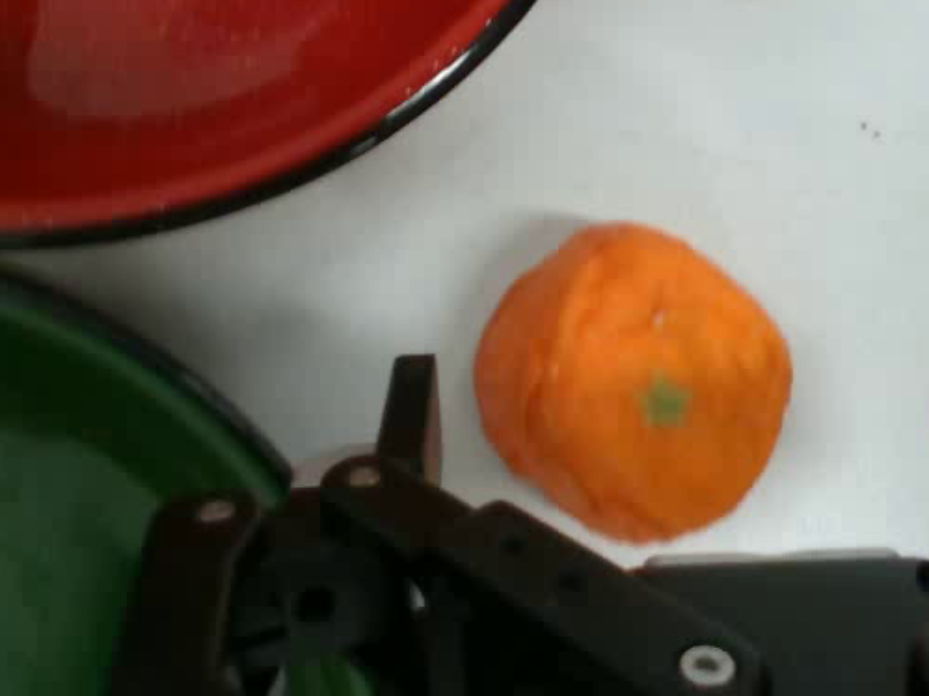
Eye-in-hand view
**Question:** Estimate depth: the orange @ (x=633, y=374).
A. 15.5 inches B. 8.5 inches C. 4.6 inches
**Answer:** B

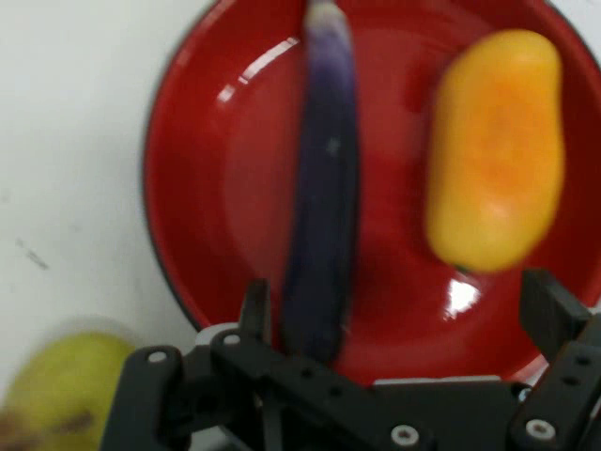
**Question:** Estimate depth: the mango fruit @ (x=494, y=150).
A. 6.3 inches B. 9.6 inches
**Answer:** B

